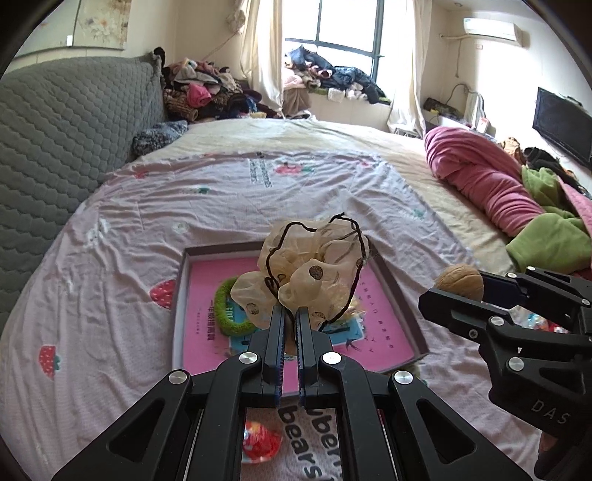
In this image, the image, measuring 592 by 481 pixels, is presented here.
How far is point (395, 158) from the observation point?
0.86 m

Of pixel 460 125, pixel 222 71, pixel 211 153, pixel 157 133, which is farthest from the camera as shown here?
pixel 460 125

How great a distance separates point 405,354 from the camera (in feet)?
0.83

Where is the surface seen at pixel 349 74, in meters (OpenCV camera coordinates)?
(0.669, -2.106, 2.015)

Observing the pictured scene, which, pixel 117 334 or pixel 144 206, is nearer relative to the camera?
pixel 117 334

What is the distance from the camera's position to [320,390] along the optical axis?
68 millimetres

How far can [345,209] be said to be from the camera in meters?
0.47

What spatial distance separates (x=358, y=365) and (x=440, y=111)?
322.4cm

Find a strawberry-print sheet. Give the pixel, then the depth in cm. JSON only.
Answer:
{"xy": [111, 259], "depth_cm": 32.5}

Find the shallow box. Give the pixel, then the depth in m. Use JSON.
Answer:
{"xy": [180, 296], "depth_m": 0.277}

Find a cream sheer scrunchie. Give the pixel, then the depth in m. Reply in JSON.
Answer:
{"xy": [307, 270], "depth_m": 0.126}

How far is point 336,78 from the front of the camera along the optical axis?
2.05 m

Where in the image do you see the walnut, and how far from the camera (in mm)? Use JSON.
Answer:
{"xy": [461, 281], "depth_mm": 100}

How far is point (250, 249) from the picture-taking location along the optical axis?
0.35m

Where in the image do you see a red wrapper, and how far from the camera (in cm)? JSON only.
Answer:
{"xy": [259, 442], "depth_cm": 14.7}

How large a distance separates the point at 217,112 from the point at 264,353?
1.72m

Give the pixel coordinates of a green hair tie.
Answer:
(231,311)

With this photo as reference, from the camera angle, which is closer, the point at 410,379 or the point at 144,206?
the point at 410,379

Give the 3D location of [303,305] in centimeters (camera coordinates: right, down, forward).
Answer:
(0.6, 2.7, 12.0)

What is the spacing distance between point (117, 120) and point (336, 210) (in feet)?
3.28

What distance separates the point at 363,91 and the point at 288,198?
2.56 m

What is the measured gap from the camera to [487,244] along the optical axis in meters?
0.46

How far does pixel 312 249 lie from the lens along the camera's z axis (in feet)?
0.48
